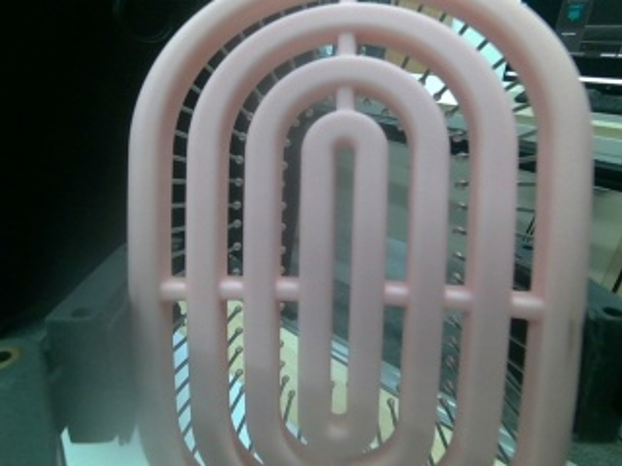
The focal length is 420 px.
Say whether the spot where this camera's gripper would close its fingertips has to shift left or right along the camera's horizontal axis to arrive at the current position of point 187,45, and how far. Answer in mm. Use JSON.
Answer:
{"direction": "left", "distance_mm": 23}

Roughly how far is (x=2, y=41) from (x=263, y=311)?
1220mm

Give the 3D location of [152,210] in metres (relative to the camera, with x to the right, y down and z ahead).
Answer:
(-0.027, -0.004, 0.071)

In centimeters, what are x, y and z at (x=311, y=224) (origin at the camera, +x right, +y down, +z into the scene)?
(0.0, -0.1, 6.8)

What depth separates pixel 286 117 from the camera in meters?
0.068

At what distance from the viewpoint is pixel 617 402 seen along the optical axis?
7.1 cm

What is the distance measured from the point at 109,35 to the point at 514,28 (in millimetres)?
1353

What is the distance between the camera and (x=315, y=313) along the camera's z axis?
0.069 meters

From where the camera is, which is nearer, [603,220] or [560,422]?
[560,422]

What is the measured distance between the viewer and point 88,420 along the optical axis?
0.220ft

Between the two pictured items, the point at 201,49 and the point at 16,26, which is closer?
the point at 201,49

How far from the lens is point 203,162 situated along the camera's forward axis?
68 mm

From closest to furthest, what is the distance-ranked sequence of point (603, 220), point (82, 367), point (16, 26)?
1. point (82, 367)
2. point (16, 26)
3. point (603, 220)

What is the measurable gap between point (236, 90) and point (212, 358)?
0.045m

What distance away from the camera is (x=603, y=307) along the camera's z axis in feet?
0.236

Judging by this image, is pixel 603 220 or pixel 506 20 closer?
pixel 506 20

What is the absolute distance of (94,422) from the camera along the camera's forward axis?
6.7 cm

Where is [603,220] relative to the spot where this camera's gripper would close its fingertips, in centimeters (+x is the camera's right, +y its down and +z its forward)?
(75.7, -3.9, 102.4)

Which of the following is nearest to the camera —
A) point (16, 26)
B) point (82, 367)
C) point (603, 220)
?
point (82, 367)

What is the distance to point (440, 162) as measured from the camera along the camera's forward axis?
67mm

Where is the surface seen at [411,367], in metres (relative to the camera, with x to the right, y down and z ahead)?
(0.016, 0.022, 0.069)

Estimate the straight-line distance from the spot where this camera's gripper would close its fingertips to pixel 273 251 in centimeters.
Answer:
4.5

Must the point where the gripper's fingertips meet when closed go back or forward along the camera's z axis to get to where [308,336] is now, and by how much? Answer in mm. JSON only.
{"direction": "back", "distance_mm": 43}

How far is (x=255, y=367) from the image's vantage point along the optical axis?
0.231 feet

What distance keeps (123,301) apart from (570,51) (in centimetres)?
162.5

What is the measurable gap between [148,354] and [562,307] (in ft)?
0.222

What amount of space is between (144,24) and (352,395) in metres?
1.421
